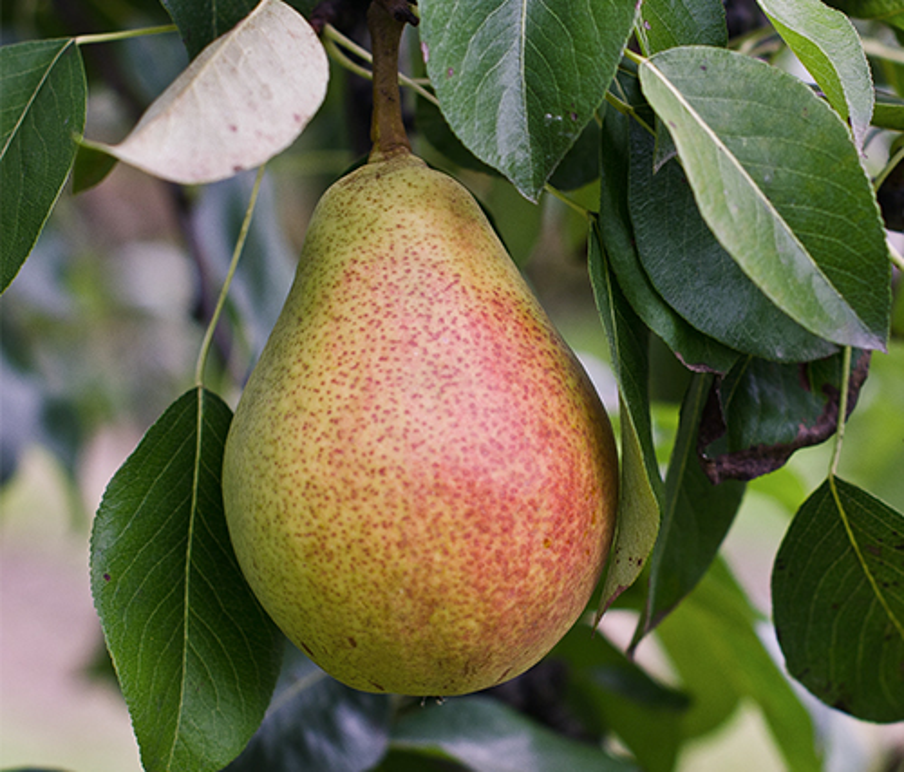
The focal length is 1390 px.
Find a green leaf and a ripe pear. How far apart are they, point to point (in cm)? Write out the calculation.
Green leaf: pixel (631, 433), depth ≈ 24.8 cm
Ripe pear: pixel (418, 451), depth ≈ 24.4 cm
Offset across the image ≈ 3.8 cm
Depth offset = 24.8 − 24.4 = 0.4 cm
Straight-line distance = √(offset across the image² + depth offset²) = √(3.8² + 0.4²) = 3.8 cm
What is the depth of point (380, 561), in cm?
24.5
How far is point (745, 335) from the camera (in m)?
0.26
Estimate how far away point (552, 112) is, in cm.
24.8
